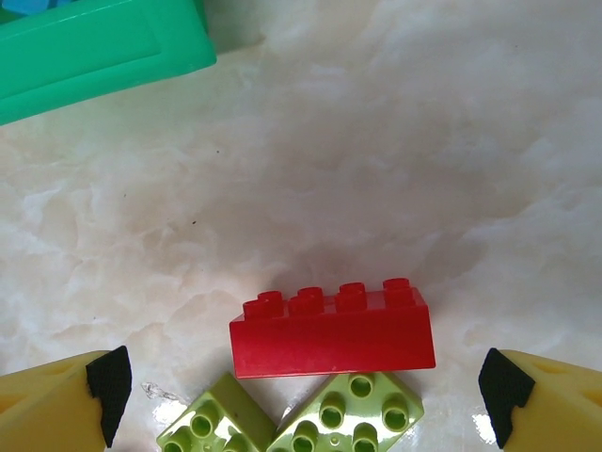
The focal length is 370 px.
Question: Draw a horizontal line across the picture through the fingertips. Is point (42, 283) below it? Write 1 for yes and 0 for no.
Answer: 0.

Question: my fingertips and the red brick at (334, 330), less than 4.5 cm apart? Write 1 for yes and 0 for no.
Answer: 1

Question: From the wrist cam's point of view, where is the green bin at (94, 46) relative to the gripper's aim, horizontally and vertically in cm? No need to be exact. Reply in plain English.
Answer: Slide 7 cm left and 7 cm up.

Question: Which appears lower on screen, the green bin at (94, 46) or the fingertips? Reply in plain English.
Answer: In the photo, the fingertips appear lower than the green bin at (94, 46).

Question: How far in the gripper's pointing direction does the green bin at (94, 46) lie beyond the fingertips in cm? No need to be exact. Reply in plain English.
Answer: About 7 cm along the axis.

